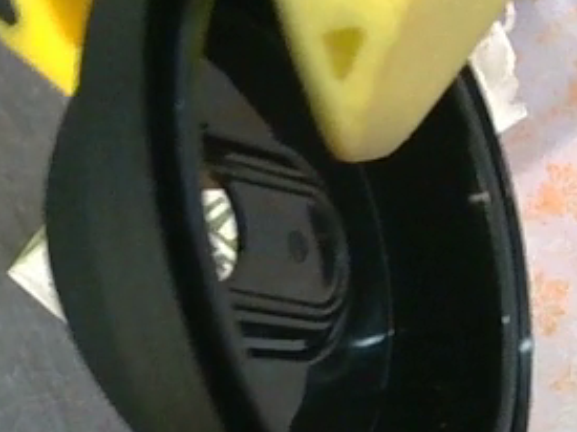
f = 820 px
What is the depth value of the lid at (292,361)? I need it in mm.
110 mm.
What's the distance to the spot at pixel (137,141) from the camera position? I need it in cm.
It's 6.5 cm away.
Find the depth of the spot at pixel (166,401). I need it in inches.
Maybe 2.6 in.
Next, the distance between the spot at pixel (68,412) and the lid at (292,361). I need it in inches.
I'd say 13.7 in.
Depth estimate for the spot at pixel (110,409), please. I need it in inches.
Its depth is about 17.7 in.
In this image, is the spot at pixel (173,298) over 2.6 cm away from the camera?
yep
